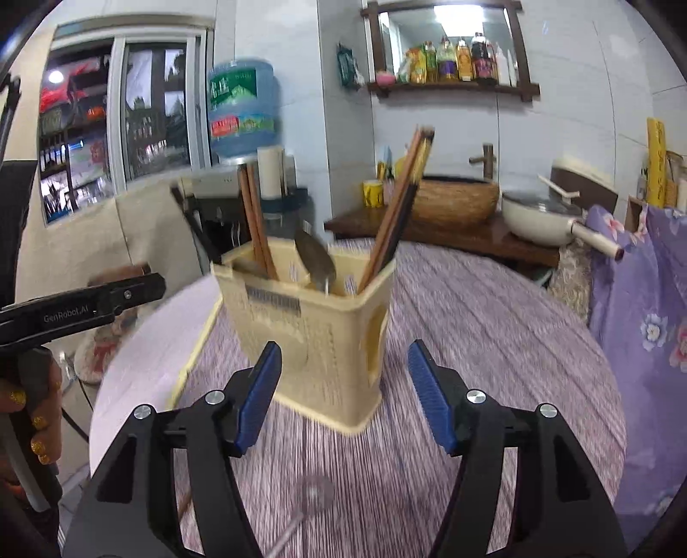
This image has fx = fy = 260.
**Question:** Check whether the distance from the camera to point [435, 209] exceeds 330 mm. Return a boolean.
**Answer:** true

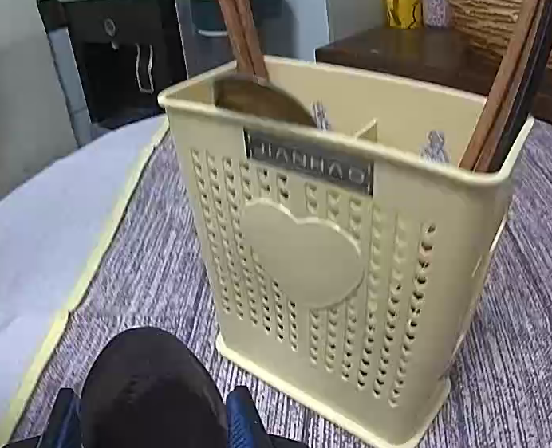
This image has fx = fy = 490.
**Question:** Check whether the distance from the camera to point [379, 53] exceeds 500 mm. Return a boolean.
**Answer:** true

